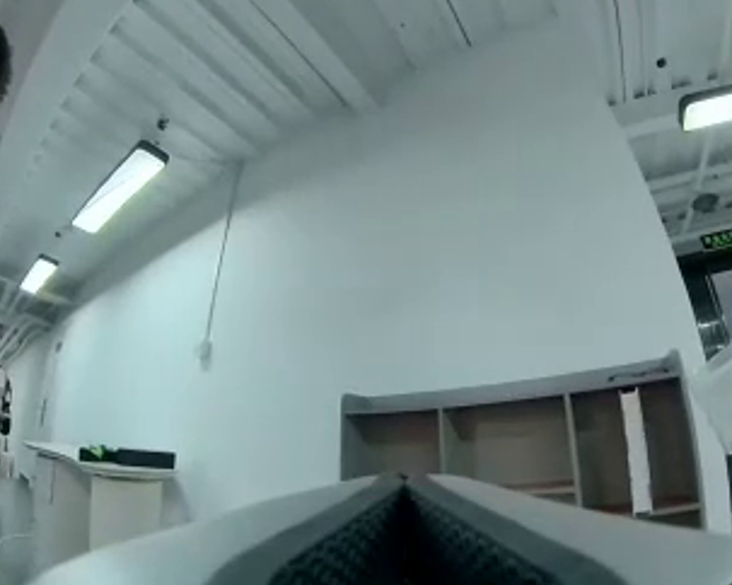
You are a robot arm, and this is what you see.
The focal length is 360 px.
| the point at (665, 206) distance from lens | 89 inches. |
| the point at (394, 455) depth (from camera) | 41 inches. |
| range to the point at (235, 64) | 67 inches. |
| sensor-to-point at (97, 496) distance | 46 inches. |
